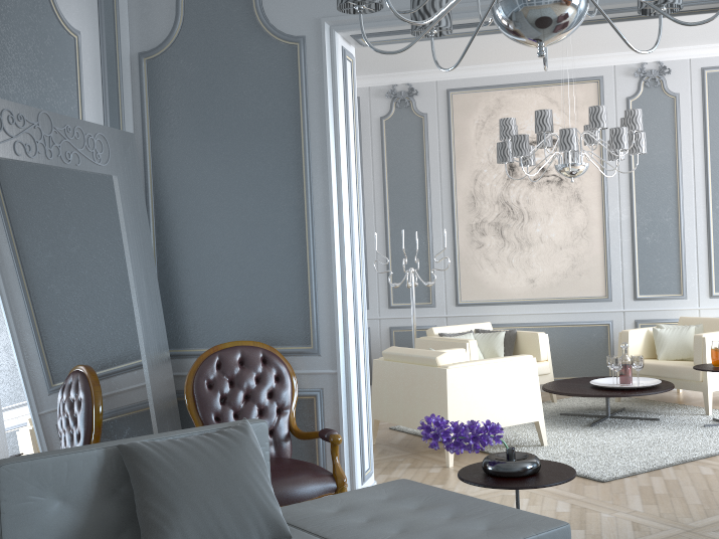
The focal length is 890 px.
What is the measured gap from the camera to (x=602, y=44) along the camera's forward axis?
268 inches

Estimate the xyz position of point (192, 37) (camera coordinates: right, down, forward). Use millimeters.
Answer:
(-772, -1075, 4187)

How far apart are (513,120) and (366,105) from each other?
2.15 m

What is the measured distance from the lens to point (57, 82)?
367 centimetres

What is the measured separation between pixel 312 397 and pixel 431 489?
1.16 m

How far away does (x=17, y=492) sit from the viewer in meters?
2.35

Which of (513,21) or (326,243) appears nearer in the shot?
(513,21)

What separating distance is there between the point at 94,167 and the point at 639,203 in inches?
188

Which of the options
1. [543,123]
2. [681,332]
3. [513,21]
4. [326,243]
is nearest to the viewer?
[513,21]

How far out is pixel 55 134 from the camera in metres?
3.54

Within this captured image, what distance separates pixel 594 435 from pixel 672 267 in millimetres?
2227

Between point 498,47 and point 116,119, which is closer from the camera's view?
point 116,119

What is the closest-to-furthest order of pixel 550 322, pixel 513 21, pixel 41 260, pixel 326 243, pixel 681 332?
pixel 513 21
pixel 41 260
pixel 326 243
pixel 681 332
pixel 550 322

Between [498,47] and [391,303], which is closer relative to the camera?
[498,47]

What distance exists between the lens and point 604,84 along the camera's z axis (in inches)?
284

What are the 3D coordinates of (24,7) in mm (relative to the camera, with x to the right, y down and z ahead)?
(-1280, -1002, 3483)

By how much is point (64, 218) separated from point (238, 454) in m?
1.45

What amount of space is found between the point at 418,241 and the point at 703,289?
92.9 inches

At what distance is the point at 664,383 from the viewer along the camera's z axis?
596 cm

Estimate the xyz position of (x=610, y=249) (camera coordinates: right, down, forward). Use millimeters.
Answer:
(2061, -161, 7230)

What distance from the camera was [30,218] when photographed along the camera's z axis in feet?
10.9

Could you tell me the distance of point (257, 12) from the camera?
4089 mm

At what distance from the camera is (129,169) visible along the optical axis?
13.3 feet
